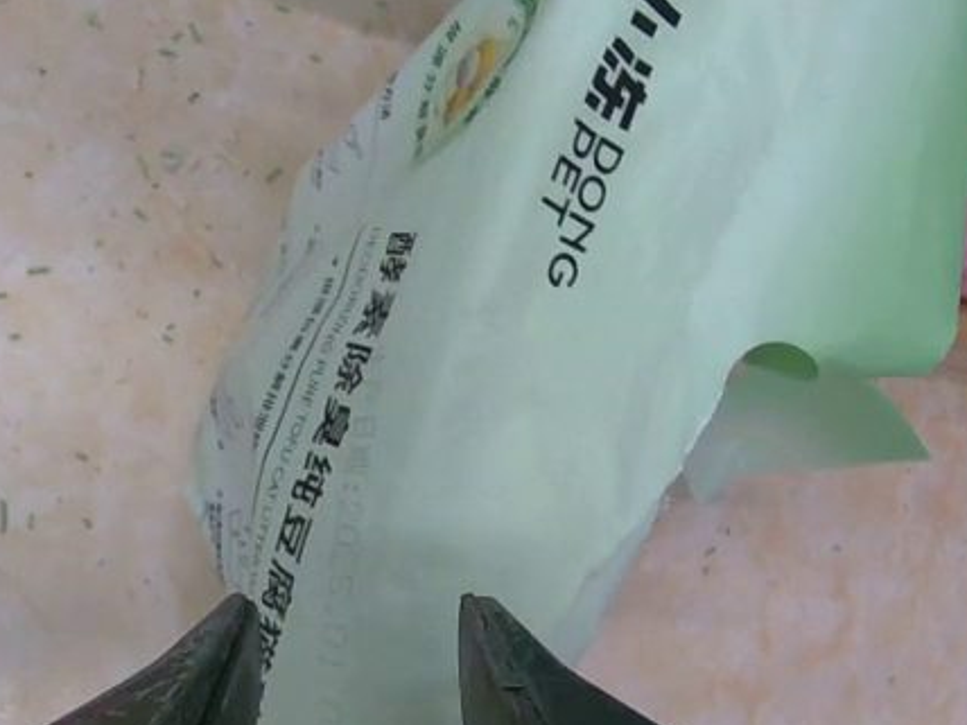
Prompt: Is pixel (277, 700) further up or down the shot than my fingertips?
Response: down

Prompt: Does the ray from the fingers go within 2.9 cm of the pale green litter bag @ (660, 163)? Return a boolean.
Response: false

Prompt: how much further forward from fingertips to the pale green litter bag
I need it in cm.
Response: 7.8 cm

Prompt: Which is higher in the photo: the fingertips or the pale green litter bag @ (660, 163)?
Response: the pale green litter bag @ (660, 163)

